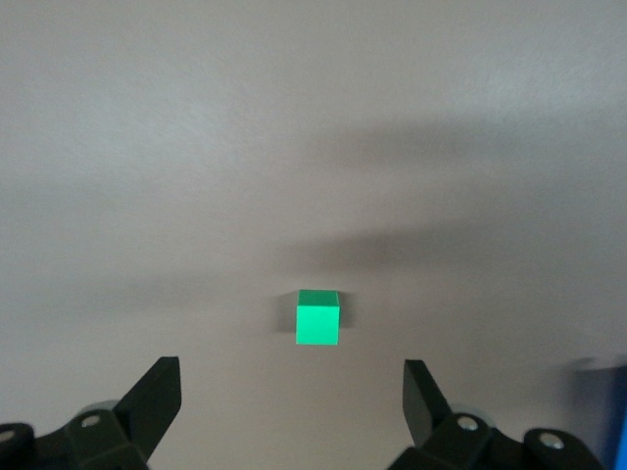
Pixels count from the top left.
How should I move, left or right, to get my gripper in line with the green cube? right
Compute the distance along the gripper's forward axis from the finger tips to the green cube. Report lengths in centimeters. 14.4
